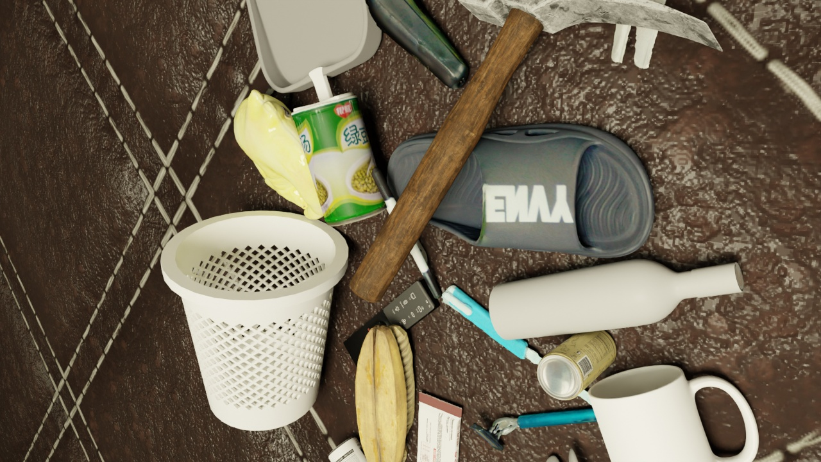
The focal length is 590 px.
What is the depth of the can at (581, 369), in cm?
48.7
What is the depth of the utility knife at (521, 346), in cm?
56.1
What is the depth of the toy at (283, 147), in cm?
67.4
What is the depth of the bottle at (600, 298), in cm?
47.7
